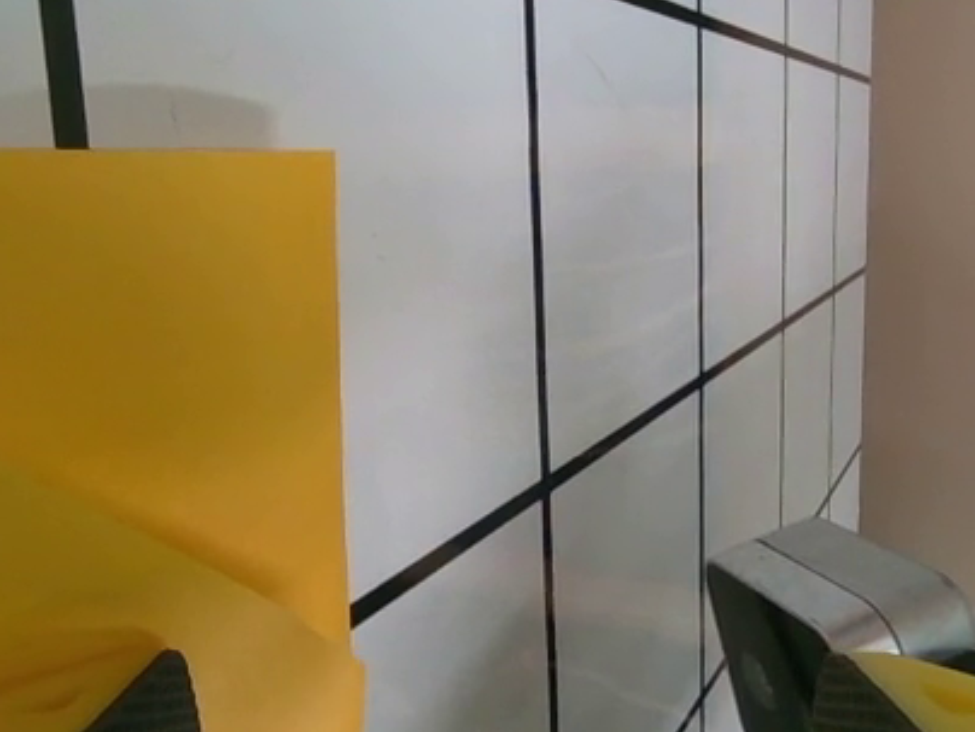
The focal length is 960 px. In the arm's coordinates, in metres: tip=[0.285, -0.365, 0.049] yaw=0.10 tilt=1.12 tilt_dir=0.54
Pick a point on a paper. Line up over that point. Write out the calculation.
Paper: pixel (15, 392)
Going straight down, the gripper lands at: (265, 638)
Gap right in the picture ≈ -0.029 m
Gap up in the picture ≈ 0.031 m
Picture right, in the arm's axes = (cos(yaw), sin(yaw)) = (cos(0.10), sin(0.10)) = (0.995, 0.100)
Picture up, in the arm's axes = (-sin(yaw), cos(yaw)) = (-0.100, 0.995)
Move = gap right × picture right + gap up × picture up = -0.029 × (0.995, 0.100) + 0.031 × (-0.100, 0.995) = (-0.032, 0.028) m
Target = tip + move = (0.285, -0.365) + (-0.032, 0.028) = (0.253, -0.337) m
Length of the move = √((-0.032)² + 0.028²) = 0.043 m
Already lined up (within 0.02 m)? 0.043 ≥ 0.02, so no
